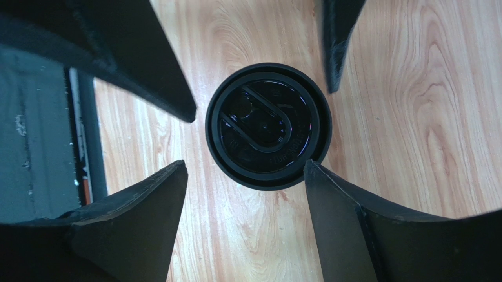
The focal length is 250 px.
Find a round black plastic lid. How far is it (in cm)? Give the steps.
Position in the image: (269, 116)
Endpoints: (223, 170), (311, 81)
Span in pixels = √((311 - 223)² + (170 - 81)²) = 125 px
True span ≈ 8.3 cm
Depth = focal length · true span / span in pixels = 250 · 8.3 / 125 = 16.6 cm
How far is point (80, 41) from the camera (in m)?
0.077
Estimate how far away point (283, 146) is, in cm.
16.1
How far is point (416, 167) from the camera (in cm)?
24.5
